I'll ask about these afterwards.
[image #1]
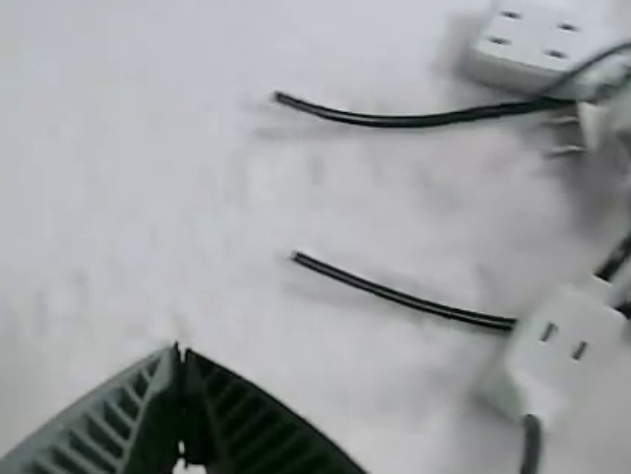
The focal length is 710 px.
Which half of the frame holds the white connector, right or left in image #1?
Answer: Right
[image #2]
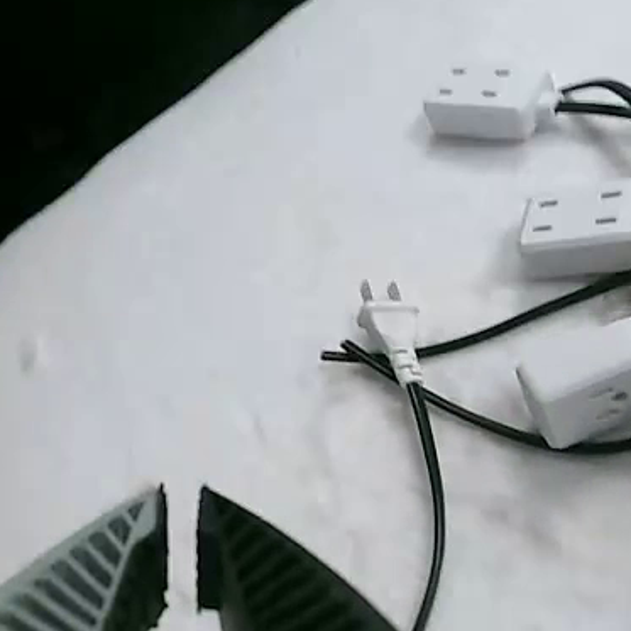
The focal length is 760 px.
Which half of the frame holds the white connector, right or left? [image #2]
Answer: Right
